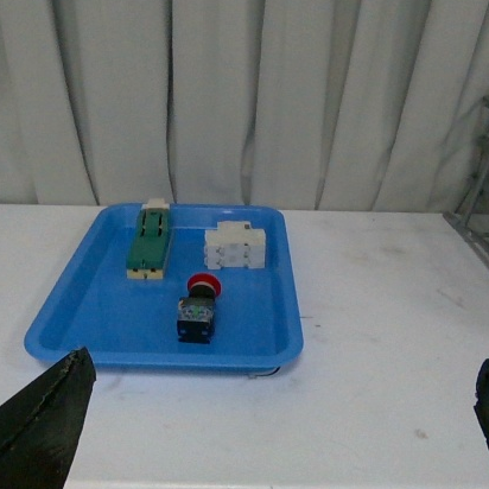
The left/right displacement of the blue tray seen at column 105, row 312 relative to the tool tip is 151mm to the left.
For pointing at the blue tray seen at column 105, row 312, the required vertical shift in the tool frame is down.
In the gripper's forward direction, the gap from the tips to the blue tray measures 343mm.
